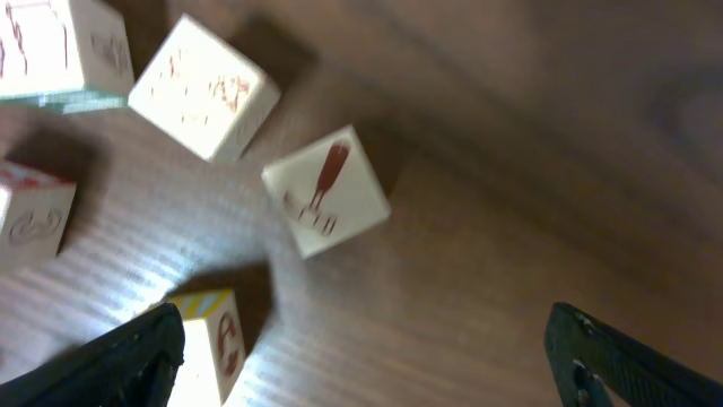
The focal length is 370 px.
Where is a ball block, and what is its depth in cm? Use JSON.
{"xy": [205, 94], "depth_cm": 10.7}
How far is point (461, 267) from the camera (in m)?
0.145
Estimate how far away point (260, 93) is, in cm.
11.3
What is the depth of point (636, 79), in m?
0.141
